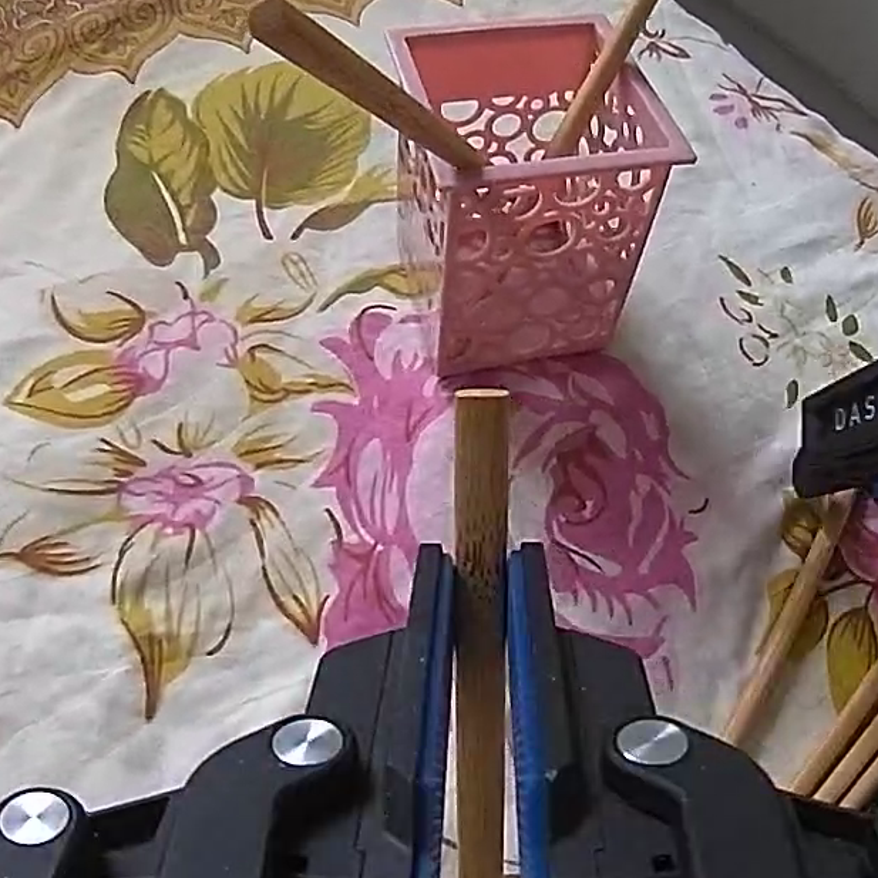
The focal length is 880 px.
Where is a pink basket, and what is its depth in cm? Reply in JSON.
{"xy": [530, 246], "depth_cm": 26.8}
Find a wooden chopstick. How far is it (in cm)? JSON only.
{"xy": [609, 60], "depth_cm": 26.6}
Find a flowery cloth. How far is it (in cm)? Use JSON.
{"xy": [32, 413], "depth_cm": 28.3}
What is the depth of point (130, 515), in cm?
26.8
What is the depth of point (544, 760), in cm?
7.7
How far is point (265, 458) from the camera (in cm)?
28.8
